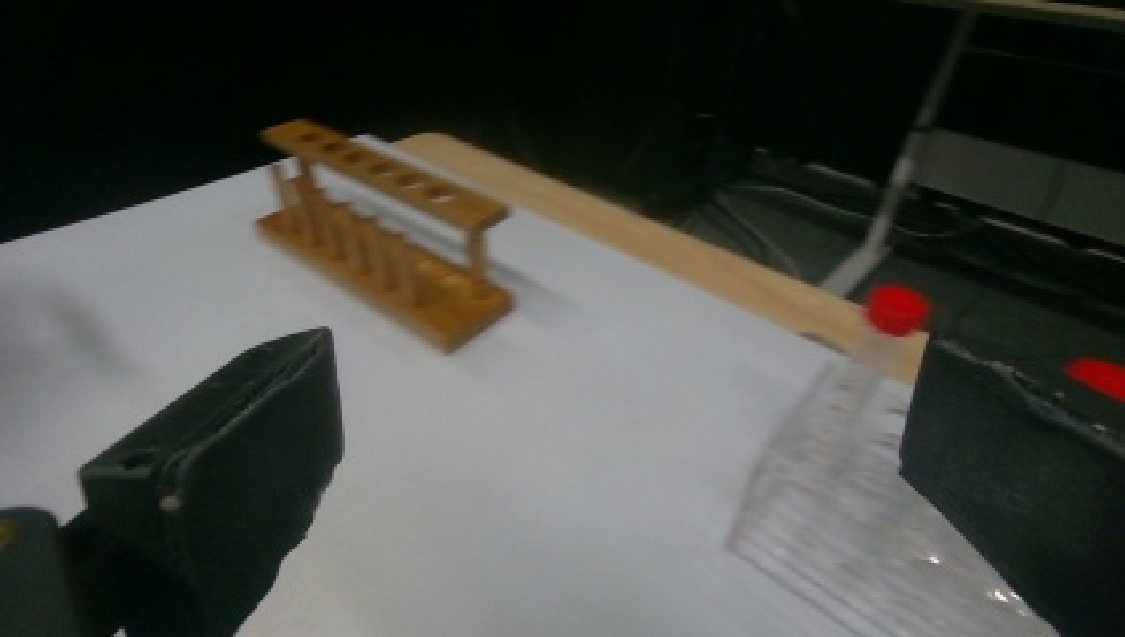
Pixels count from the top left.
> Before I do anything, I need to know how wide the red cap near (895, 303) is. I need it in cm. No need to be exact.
2 centimeters
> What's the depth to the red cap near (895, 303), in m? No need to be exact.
0.23 meters
